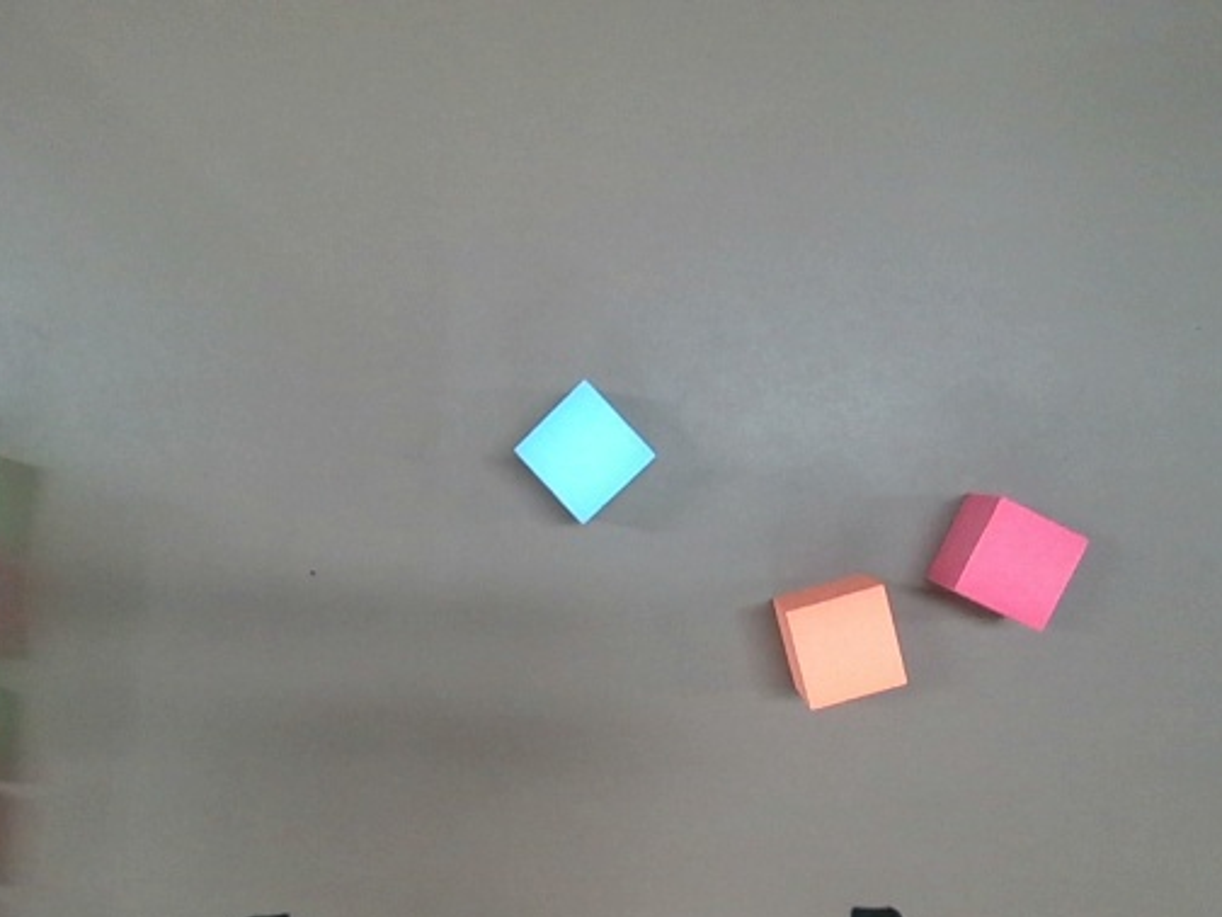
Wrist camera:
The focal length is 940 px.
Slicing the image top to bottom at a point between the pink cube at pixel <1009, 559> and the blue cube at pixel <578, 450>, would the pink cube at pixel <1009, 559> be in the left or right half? right
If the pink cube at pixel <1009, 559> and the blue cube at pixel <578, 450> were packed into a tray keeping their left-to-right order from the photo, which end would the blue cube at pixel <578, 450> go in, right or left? left
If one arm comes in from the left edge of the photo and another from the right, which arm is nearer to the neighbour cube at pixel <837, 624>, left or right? right
